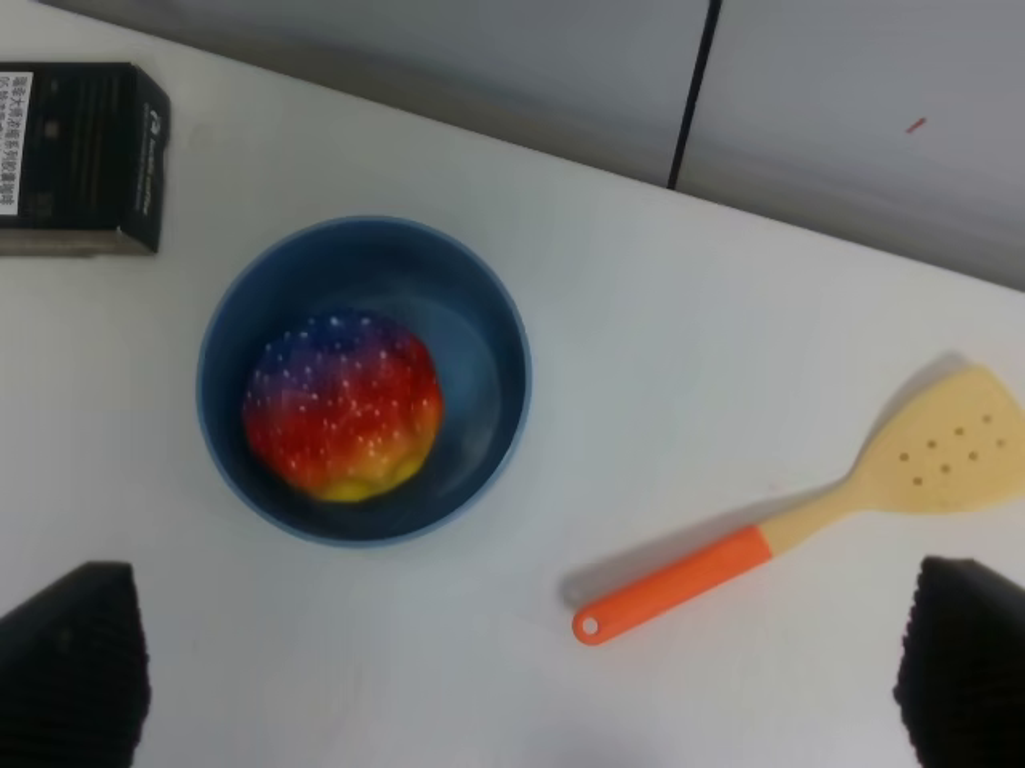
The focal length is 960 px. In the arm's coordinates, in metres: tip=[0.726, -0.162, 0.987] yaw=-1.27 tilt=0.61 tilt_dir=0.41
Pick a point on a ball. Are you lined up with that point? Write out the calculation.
Ball: pixel (343, 408)
Spot straight below the gripper: (572, 610)
Gap right in the image ≈ -0.078 m
Gap up in the image ≈ 0.070 m
Image right, in the arm's axes = (cos(yaw), sin(yaw)) = (cos(-1.27), sin(-1.27)) = (0.296, -0.955)
Image up, in the arm's axes = (-sin(yaw), cos(yaw)) = (0.955, 0.296)
Move = gap right · image right + gap up · image up = -0.078 · (0.296, -0.955) + 0.070 · (0.955, 0.296) = (0.044, 0.095) m
Target = tip + move = (0.726, -0.162) + (0.044, 0.095) = (0.770, -0.067) m
Distance to move = √(0.044² + 0.095²) = 0.105 m
Lined up (within 0.02 m)? 0.105 ≥ 0.02, so no
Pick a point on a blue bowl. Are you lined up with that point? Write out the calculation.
Blue bowl: pixel (396, 268)
Spot straight below the gripper: (572, 610)
Gap right in the image ≈ -0.063 m
Gap up in the image ≈ 0.127 m
Image right, in the arm's axes = (cos(yaw), sin(yaw)) = (cos(-1.27), sin(-1.27)) = (0.296, -0.955)
Image up, in the arm's axes = (-sin(yaw), cos(yaw)) = (0.955, 0.296)
Move = gap right · image right + gap up · image up = -0.063 · (0.296, -0.955) + 0.127 · (0.955, 0.296) = (0.103, 0.098) m
Target = tip + move = (0.726, -0.162) + (0.103, 0.098) = (0.829, -0.064) m
Distance to move = √(0.103² + 0.098²) = 0.142 m
Lined up (within 0.02 m)? 0.142 ≥ 0.02, so no
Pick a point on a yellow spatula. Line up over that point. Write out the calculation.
Yellow spatula: pixel (948, 455)
Spot straight below the gripper: (572, 610)
Gap right in the image ≈ 0.140 m
Gap up in the image ≈ 0.056 m
Image right, in the arm's axes = (cos(yaw), sin(yaw)) = (cos(-1.27), sin(-1.27)) = (0.296, -0.955)
Image up, in the arm's axes = (-sin(yaw), cos(yaw)) = (0.955, 0.296)
Move = gap right · image right + gap up · image up = 0.140 · (0.296, -0.955) + 0.056 · (0.955, 0.296) = (0.095, -0.117) m
Target = tip + move = (0.726, -0.162) + (0.095, -0.117) = (0.821, -0.279) m
Distance to move = √(0.095² + (-0.117)²) = 0.151 m
Lined up before moving (within 0.02 m)? 0.151 ≥ 0.02, so no
